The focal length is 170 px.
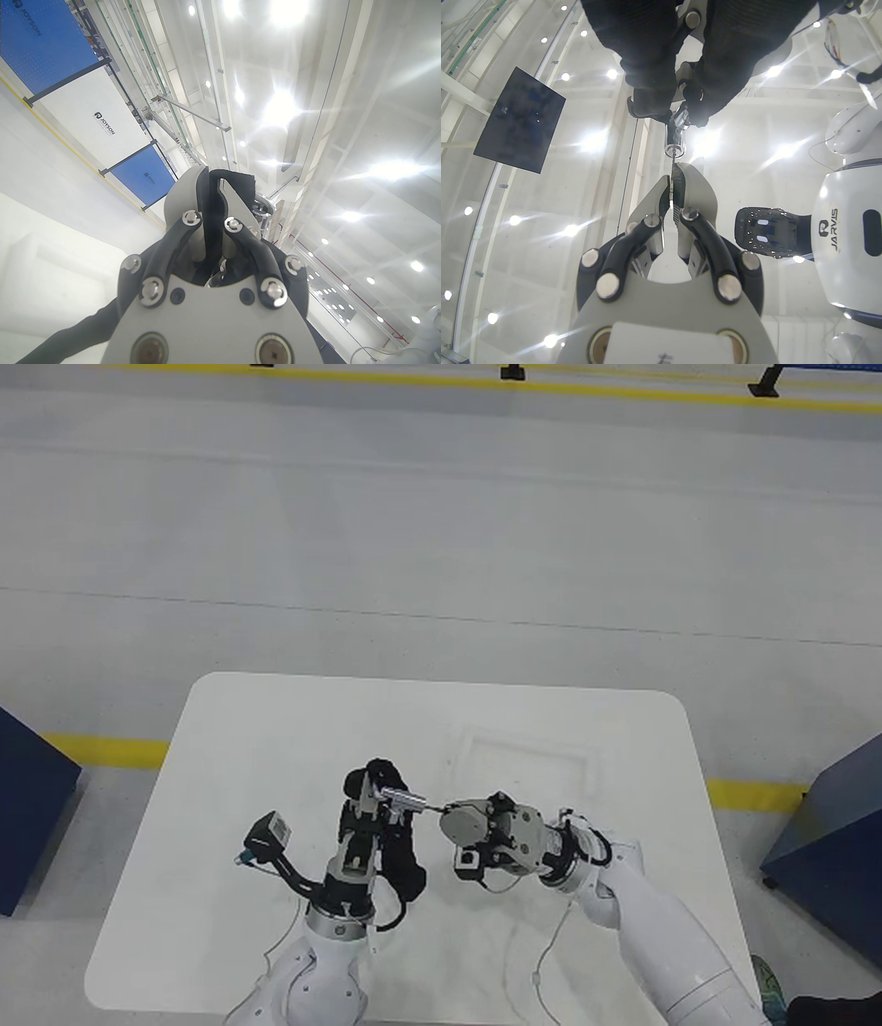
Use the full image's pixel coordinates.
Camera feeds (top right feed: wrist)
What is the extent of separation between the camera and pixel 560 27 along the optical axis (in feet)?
13.40

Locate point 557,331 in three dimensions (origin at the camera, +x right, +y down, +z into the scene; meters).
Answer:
(-2.164, 3.104, 2.881)

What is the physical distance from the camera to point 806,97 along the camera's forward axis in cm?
314.8

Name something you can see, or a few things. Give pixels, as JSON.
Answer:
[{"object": "lock", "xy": [676, 137]}, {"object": "key", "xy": [673, 162]}]

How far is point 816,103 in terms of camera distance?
9.946 ft

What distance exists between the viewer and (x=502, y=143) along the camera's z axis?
2.16m

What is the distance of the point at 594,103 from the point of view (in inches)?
156.64

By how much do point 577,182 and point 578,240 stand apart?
1258 millimetres

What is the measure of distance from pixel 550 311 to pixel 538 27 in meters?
6.94

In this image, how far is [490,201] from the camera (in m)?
3.13

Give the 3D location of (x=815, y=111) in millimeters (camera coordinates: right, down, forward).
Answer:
(2802, -1142, 3081)

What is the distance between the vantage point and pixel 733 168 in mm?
3455

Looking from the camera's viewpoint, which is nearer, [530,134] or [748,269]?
[748,269]

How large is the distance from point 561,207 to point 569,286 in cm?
162.6

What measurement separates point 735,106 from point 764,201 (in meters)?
2.06

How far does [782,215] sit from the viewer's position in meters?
0.50

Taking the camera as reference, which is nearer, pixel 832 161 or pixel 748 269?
pixel 748 269

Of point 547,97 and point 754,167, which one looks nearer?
point 547,97
